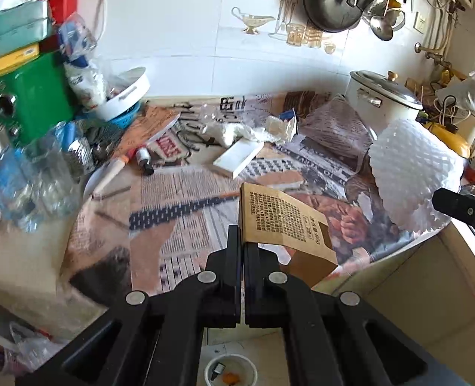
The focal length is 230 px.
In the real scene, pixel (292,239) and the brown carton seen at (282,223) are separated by 0.011 metres, point to point.
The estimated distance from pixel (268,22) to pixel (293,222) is 0.609 metres.
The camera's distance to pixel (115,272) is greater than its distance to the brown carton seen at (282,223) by 0.141 metres.
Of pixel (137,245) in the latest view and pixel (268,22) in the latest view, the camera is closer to pixel (137,245) in the latest view.
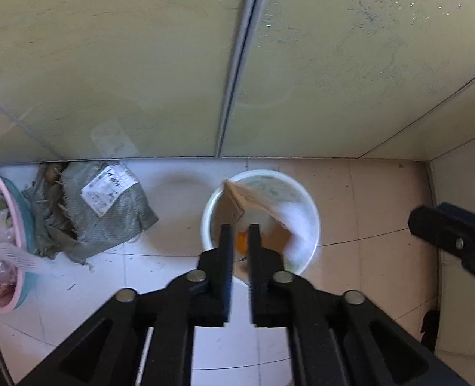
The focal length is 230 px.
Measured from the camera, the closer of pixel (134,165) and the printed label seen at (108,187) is the printed label seen at (108,187).
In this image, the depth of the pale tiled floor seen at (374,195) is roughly 0.516 metres.
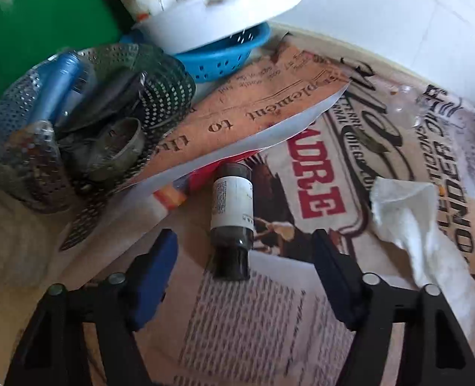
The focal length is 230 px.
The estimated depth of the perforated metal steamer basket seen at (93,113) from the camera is 0.122 metres.
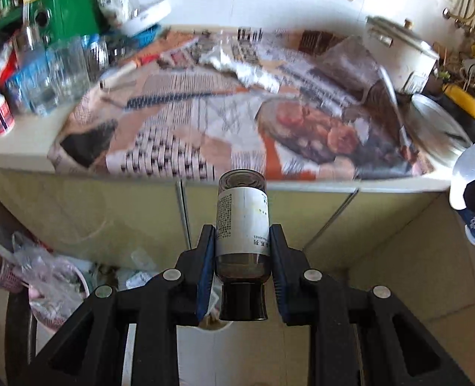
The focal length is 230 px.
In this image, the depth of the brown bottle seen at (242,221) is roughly 0.101 metres.
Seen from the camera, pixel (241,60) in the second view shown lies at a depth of 0.204 metres.
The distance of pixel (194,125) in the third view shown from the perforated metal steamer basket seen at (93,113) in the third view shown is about 0.078 metres.
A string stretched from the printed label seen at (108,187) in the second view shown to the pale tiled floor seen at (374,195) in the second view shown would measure 0.605 metres.
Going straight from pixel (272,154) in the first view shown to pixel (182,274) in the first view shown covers 0.337 metres.
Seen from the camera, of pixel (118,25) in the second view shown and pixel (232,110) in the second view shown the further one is pixel (232,110) in the second view shown.
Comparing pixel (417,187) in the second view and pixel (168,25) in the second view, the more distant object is pixel (417,187) in the second view.
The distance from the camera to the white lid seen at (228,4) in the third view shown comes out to 0.117 metres.
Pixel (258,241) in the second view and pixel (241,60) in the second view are 0.182 metres apart.
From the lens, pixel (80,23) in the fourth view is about 0.335 metres away.
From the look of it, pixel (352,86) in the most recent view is 0.470 metres from the camera.
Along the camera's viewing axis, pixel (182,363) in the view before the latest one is 0.104 metres out.
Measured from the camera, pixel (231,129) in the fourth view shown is 0.334 metres away.
